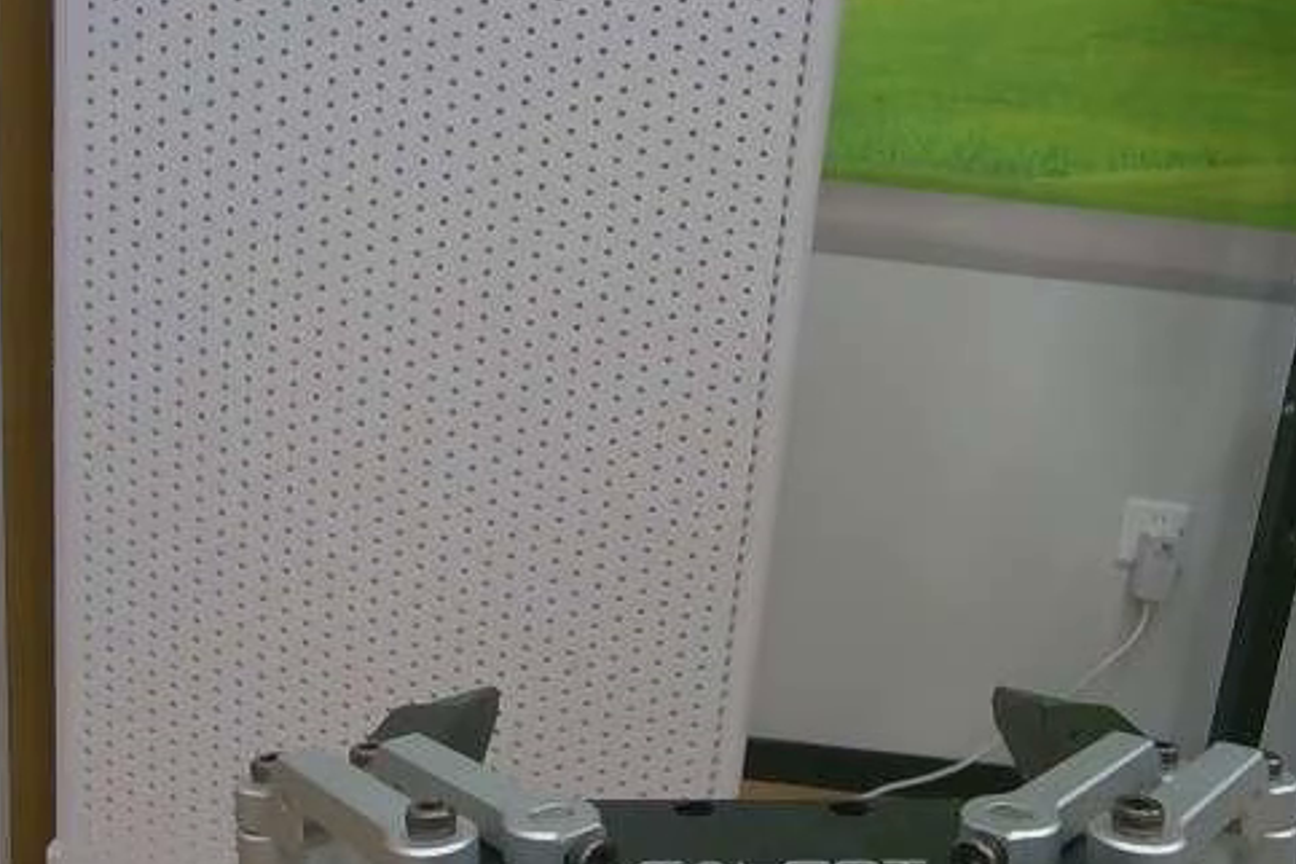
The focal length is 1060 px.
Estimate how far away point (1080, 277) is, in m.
1.26
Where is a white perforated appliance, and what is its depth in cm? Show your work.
Location: (441, 100)
Endpoints: (58, 379), (785, 384)
Size in pixels = √((785 − 58)² + (384 − 379)²) = 727 px
Actual size ≈ 53.9 cm
Distance from the camera = focal length × actual size ÷ size in pixels = 1060 × 53.9 ÷ 727 = 78.6 cm
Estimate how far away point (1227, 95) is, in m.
1.21
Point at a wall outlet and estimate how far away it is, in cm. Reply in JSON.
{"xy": [1163, 519], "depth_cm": 131.0}
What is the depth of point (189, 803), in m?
0.85
